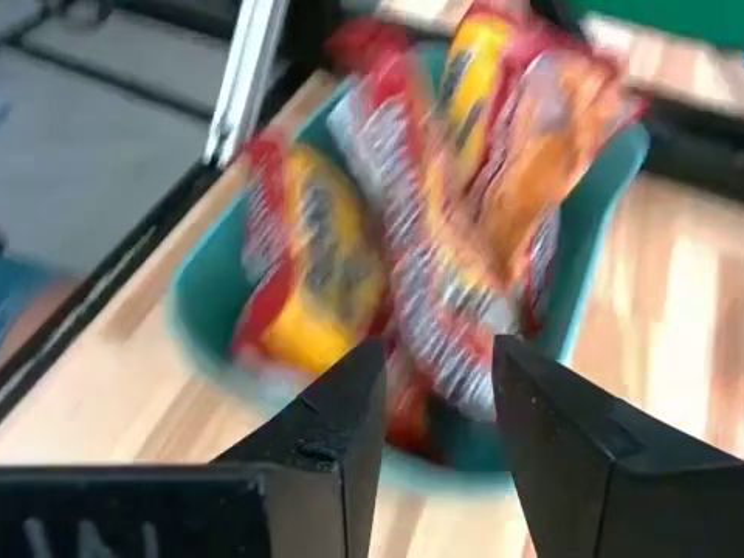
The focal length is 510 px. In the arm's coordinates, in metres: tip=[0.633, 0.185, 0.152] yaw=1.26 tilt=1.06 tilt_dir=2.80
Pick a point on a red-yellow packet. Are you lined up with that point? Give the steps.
Red-yellow packet: at (310, 312)
Going straight down, the gripper lands at: (421, 523)
Error right in the picture: about -0.039 m
Error up in the picture: about 0.037 m
Picture right, in the arm's axes = (cos(yaw), sin(yaw)) = (cos(1.26), sin(1.26)) = (0.306, 0.952)
Picture up, in the arm's axes = (-sin(yaw), cos(yaw)) = (-0.952, 0.306)
Move = error right * picture right + error up * picture up = -0.039 * (0.306, 0.952) + 0.037 * (-0.952, 0.306) = (-0.047, -0.026) m
Goal = tip + move = (0.633, 0.185) + (-0.047, -0.026) = (0.586, 0.159) m
Distance to move = sqrt((-0.047)^2 + (-0.026)^2) = 0.054 m
Lined up (within 0.02 m)? 0.054 >= 0.02, so no
